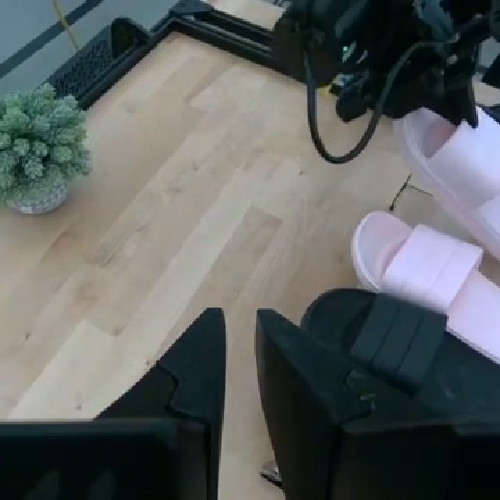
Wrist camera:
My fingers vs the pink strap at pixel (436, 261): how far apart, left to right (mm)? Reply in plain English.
The off-center distance of the pink strap at pixel (436, 261) from the gripper centerline is 236mm right.

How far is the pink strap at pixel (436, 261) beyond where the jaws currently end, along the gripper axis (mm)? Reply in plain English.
The pink strap at pixel (436, 261) lies ahead of the gripper tips, along the gripper axis, by 347mm.

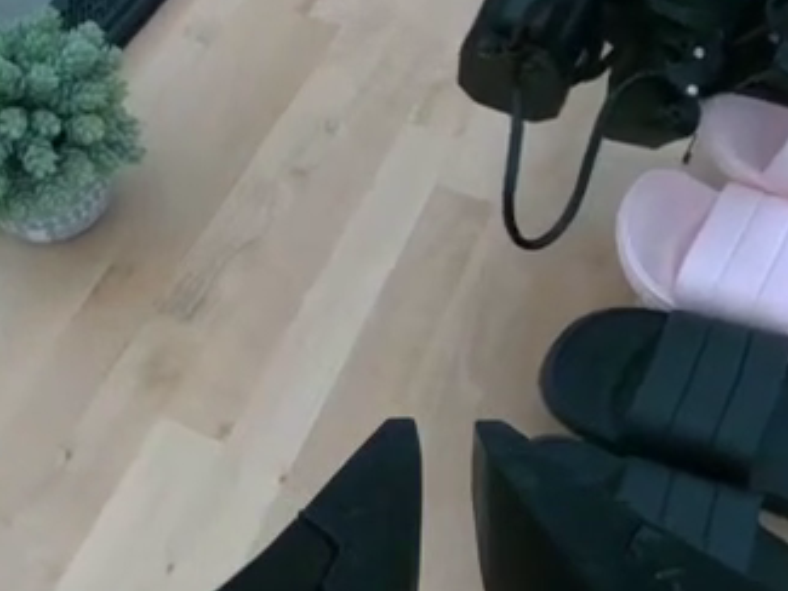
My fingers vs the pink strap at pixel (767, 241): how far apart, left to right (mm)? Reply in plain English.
The off-center distance of the pink strap at pixel (767, 241) from the gripper centerline is 222mm right.

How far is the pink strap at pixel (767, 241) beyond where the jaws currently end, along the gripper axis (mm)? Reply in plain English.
The pink strap at pixel (767, 241) lies ahead of the gripper tips, along the gripper axis, by 366mm.

